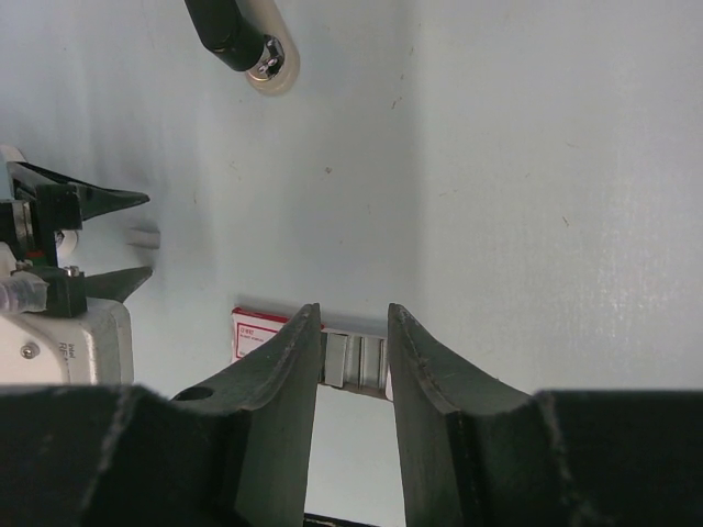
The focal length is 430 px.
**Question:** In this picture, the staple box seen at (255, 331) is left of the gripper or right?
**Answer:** left

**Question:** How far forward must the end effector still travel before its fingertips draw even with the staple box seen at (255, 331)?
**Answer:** about 7.2 cm

